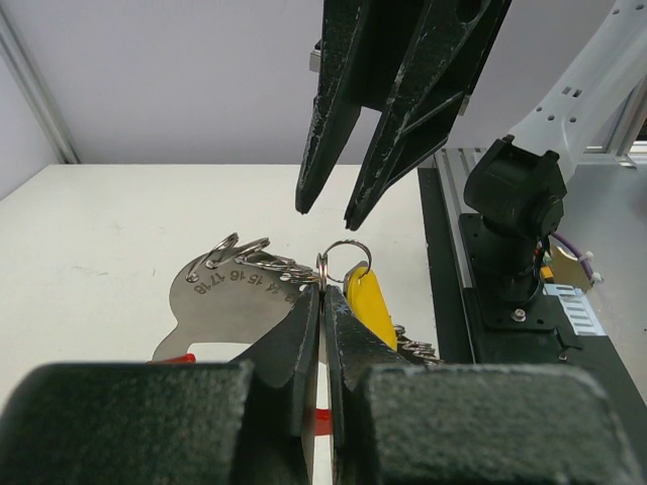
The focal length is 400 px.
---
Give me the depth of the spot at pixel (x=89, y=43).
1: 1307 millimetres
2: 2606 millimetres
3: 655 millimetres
3: 655 millimetres
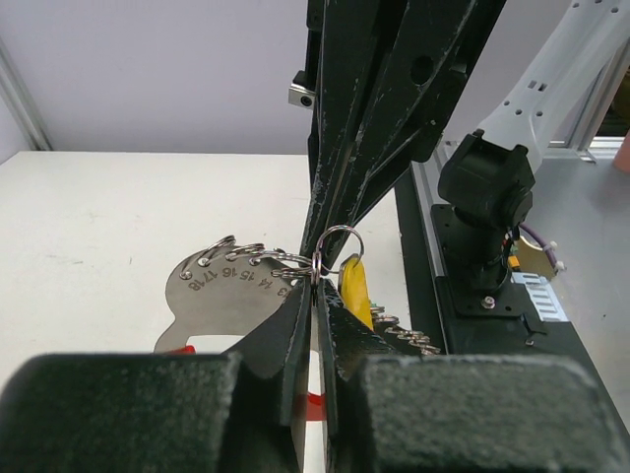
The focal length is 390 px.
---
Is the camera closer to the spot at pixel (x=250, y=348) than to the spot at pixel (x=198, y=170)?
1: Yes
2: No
1: Yes
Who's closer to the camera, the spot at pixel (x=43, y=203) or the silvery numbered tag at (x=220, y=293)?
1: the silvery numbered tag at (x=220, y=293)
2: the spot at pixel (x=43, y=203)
1: the silvery numbered tag at (x=220, y=293)
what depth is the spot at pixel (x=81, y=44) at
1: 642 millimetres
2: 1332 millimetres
1: 642 millimetres
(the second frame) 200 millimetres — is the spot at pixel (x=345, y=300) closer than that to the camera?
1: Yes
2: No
1: Yes
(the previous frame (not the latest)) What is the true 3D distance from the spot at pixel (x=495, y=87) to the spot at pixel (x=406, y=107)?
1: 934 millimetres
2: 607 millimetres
2: 607 millimetres
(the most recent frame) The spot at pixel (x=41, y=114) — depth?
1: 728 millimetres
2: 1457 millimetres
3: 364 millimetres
1: 728 millimetres
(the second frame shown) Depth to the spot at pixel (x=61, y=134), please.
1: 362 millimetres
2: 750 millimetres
2: 750 millimetres
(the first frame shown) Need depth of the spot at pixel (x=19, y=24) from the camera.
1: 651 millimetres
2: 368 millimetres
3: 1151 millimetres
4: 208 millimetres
1: 651 millimetres
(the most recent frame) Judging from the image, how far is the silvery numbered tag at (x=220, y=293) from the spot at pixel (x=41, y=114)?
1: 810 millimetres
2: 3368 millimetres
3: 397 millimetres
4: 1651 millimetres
1: 810 millimetres
